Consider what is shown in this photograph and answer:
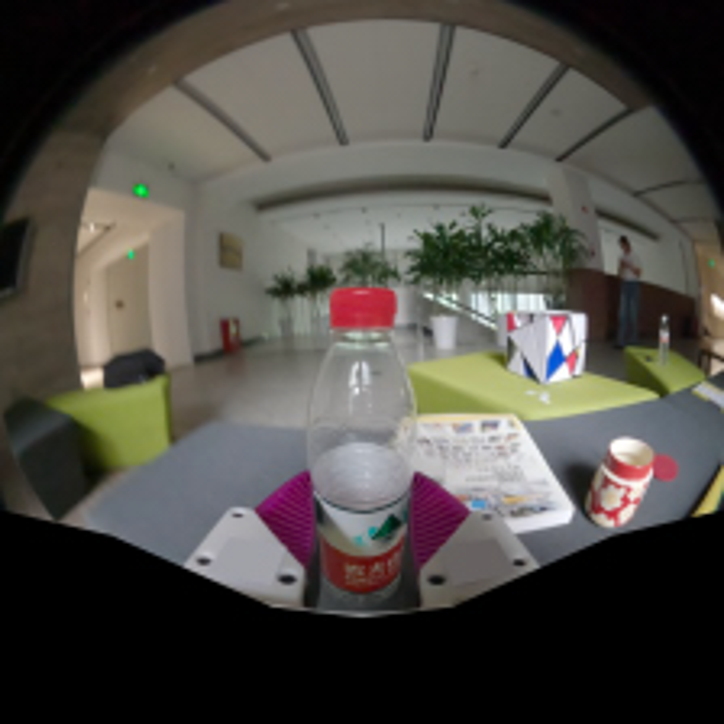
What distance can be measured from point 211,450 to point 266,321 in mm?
6084

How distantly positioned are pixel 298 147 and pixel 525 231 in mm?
3502

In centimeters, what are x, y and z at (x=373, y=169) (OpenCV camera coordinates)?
(18.7, -332.6, 409.6)

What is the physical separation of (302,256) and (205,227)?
4.32 meters

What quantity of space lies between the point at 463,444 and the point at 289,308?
21.140 feet

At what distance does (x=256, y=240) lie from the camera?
552.2 cm

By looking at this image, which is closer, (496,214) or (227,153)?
(227,153)

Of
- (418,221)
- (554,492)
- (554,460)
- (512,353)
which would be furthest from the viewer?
(418,221)

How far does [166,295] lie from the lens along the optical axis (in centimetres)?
361.0

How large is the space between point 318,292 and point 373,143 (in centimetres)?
342.7

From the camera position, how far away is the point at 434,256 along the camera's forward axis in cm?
327.9

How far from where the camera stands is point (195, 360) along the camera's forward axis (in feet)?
12.82

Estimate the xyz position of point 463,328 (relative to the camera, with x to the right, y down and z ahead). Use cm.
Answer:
(194.9, -63.4, 518.8)

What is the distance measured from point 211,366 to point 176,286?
1464mm

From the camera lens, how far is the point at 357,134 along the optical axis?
2.95 metres

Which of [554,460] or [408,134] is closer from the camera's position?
[554,460]

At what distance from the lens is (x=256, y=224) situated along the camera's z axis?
5.42 meters

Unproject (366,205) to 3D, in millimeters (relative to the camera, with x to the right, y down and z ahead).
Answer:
(98, -3556, 5770)

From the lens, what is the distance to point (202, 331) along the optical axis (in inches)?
158.99

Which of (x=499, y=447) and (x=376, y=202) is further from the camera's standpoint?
(x=376, y=202)

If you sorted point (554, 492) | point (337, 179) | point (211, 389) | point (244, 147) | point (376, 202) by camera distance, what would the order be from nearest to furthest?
point (554, 492), point (211, 389), point (244, 147), point (337, 179), point (376, 202)

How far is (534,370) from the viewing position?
743mm

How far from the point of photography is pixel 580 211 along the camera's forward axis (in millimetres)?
2960
